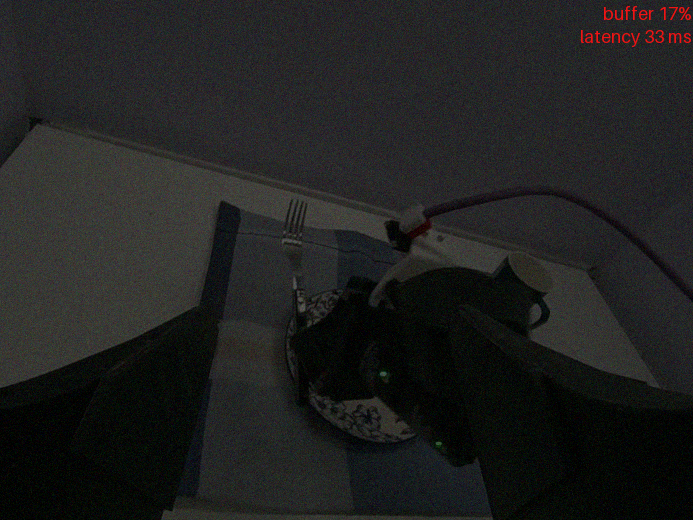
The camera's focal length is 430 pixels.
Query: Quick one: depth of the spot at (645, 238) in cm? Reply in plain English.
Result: Estimated at 92.9 cm.
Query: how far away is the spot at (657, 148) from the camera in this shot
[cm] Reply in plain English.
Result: That's 78.5 cm.
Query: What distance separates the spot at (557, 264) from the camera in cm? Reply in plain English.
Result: Estimated at 94.8 cm.
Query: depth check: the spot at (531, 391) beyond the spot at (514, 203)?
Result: no
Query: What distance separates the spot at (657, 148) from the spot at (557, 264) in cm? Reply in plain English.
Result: Estimated: 29.3 cm.
